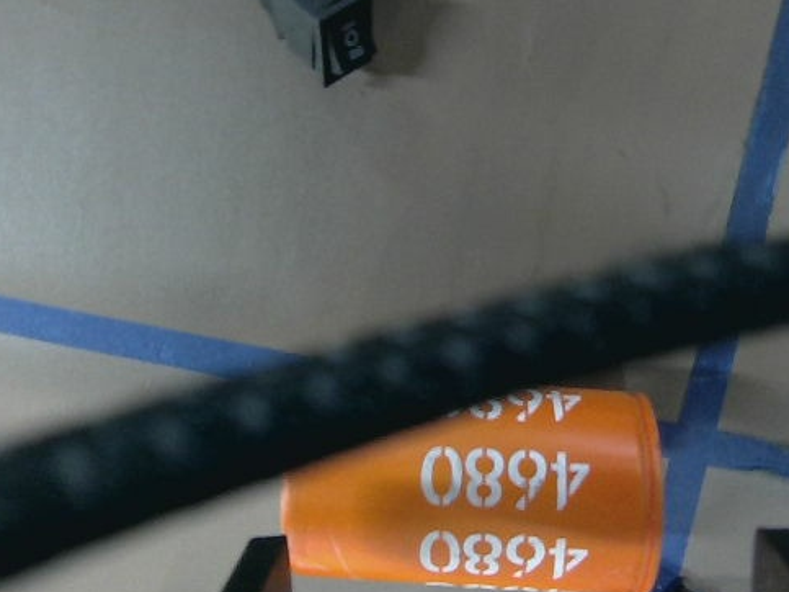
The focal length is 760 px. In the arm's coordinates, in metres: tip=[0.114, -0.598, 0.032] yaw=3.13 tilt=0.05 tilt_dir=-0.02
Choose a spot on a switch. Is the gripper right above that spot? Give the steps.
Switch: at (330, 22)
Spot straight below the gripper: (515, 549)
Error right in the picture ≈ -0.039 m
Error up in the picture ≈ 0.113 m
Picture right, in the arm's axes = (cos(yaw), sin(yaw)) = (cos(3.13), sin(3.13)) = (-1.000, 0.012)
Picture up, in the arm's axes = (-sin(yaw), cos(yaw)) = (-0.012, -1.000)
Move = error right × picture right + error up × picture up = -0.039 × (-1.000, 0.012) + 0.113 × (-0.012, -1.000) = (0.038, -0.113) m
New position = tip + move = (0.114, -0.598) + (0.038, -0.113) = (0.152, -0.711) m
Distance to move = √(0.038² + (-0.113)²) = 0.119 m
Lined up (within 0.02 m)? 0.119 ≥ 0.02, so no
